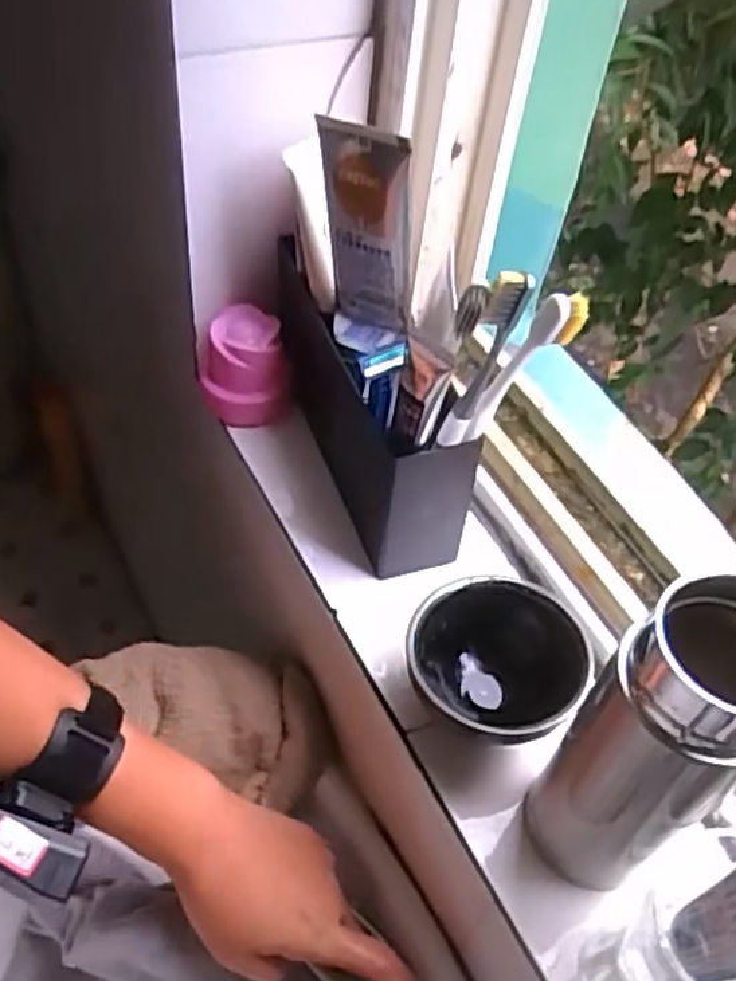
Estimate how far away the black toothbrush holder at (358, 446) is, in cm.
52.2
